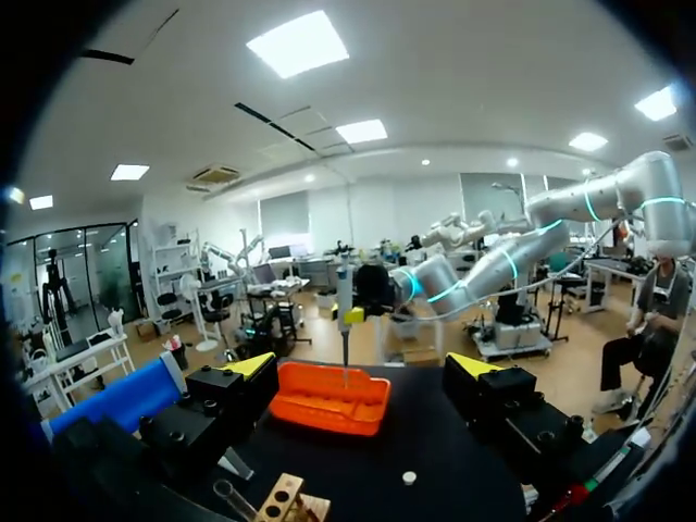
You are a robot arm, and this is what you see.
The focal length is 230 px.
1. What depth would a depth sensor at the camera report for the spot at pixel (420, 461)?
0.32 m
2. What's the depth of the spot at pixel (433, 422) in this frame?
0.42 m
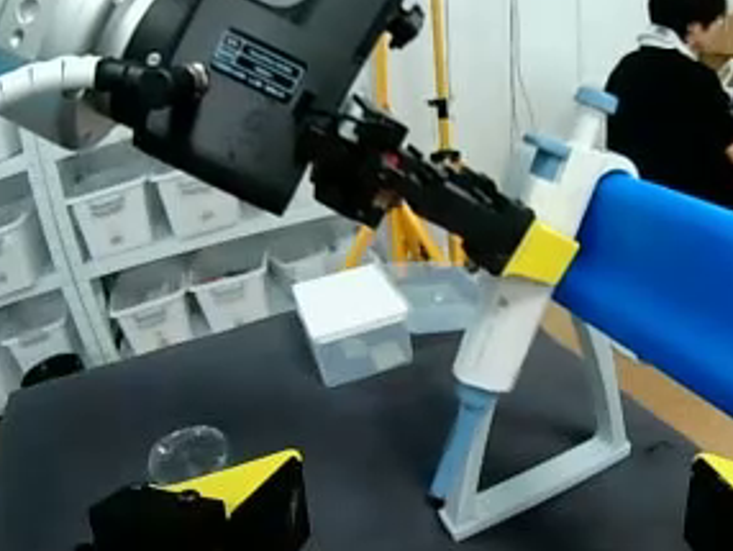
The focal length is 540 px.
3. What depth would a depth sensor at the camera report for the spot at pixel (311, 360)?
0.61 m
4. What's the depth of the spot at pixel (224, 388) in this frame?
0.59 m
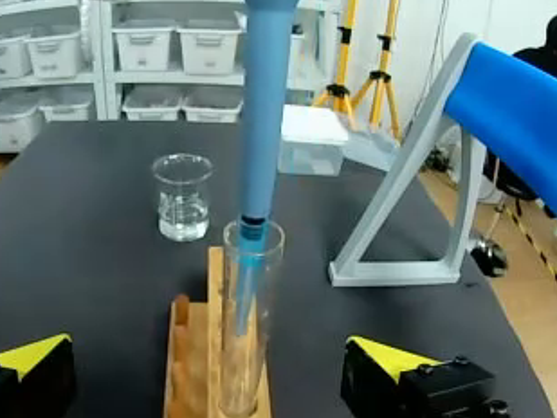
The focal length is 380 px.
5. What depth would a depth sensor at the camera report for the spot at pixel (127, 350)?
0.30 m
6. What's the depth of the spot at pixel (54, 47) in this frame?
1.49 m
